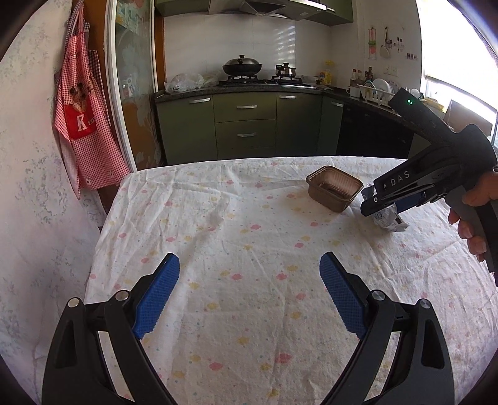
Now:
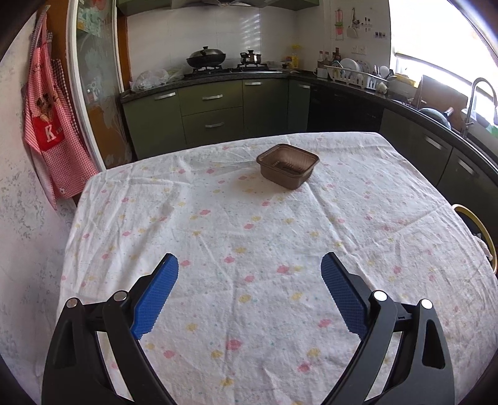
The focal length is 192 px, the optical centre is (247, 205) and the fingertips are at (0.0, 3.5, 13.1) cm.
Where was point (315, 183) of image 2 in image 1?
[357, 208]
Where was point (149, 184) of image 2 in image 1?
[195, 191]
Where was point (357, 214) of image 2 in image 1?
[393, 241]
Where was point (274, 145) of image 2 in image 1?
[321, 166]
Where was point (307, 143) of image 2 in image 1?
[350, 167]
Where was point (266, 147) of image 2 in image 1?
[313, 168]
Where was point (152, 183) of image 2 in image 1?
[199, 190]
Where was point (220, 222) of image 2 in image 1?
[271, 239]
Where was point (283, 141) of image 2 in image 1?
[328, 163]
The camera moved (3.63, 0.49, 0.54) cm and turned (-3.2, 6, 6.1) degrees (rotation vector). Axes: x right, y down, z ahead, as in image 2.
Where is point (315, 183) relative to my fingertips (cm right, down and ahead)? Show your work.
Same point in image 1: (357, 208)
Lens distortion: too large to triangulate
Estimated depth ≈ 24.8 cm
Right of the camera ≈ 9.3 cm
Down from the camera ≈ -3.0 cm
Offset = (right, down, depth) - fingertips = (9.3, -3.0, 24.8) - (0.0, 3.5, 13.1) = (9.3, -6.5, 11.7) cm
Between the fingers? no
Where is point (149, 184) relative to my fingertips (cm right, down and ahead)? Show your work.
Same point in image 1: (195, 191)
Lens distortion: too large to triangulate
Estimated depth ≈ 24.3 cm
Right of the camera ≈ -13.7 cm
Down from the camera ≈ -3.0 cm
Offset = (right, down, depth) - fingertips = (-13.7, -3.0, 24.3) - (0.0, 3.5, 13.1) = (-13.7, -6.5, 11.2) cm
Between the fingers? no
